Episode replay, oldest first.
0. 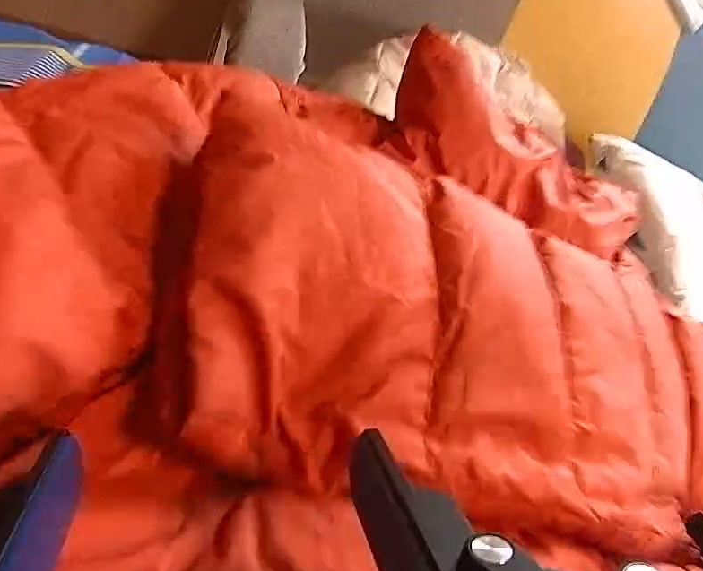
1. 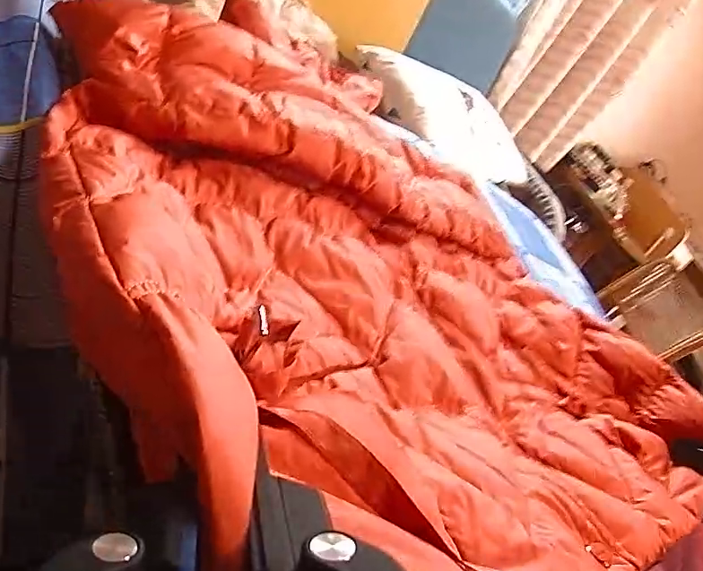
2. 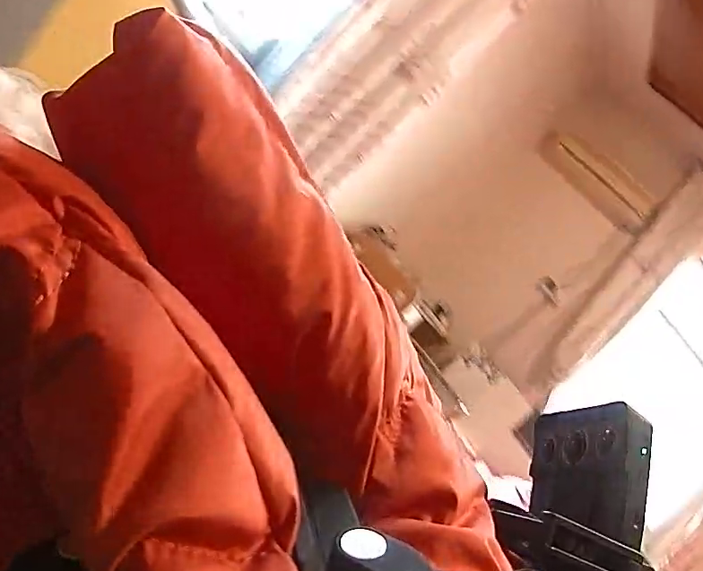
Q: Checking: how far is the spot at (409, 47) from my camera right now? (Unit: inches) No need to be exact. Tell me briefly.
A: About 72 inches.
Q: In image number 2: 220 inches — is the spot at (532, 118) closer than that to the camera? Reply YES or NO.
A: YES
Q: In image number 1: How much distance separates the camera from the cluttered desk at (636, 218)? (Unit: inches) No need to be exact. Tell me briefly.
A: 92 inches.
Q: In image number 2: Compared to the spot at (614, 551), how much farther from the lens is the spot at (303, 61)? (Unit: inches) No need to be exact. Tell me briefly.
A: It's 53 inches farther away.
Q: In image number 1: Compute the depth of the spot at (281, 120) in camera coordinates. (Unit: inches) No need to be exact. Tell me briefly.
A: It's 13 inches away.
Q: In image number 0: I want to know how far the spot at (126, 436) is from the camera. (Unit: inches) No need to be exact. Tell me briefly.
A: Around 5 inches.
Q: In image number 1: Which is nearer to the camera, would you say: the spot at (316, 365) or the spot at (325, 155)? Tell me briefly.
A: The closer one is the spot at (316, 365).
